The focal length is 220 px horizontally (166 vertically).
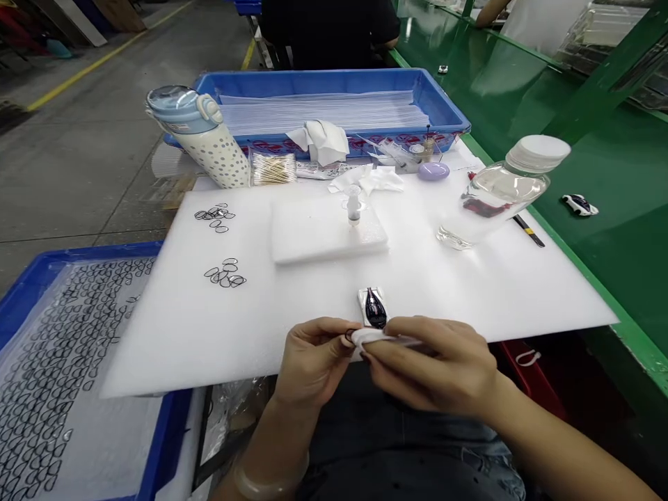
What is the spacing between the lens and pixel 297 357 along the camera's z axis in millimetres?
202

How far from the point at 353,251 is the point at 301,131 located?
1.005ft

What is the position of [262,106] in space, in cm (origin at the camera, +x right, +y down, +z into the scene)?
(-17.7, -49.1, 60.4)

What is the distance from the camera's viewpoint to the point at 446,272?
28.6 cm

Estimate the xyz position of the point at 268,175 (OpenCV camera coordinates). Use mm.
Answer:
(-115, -181, 424)

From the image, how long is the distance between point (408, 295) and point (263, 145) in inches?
16.66

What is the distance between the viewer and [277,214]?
1.069 feet

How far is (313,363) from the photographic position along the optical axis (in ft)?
0.62

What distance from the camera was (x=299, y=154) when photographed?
1.510 feet

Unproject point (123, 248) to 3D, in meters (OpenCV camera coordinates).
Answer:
(-0.481, -0.004, 0.594)

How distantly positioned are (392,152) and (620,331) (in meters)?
0.50

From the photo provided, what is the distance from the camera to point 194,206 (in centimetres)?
40.7

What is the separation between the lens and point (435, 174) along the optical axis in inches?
15.00

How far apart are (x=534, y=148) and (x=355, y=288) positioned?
0.26 m

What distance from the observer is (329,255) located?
0.29m

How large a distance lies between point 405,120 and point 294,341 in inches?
26.14

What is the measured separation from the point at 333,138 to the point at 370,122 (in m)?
0.24

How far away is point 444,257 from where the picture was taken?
0.30 meters
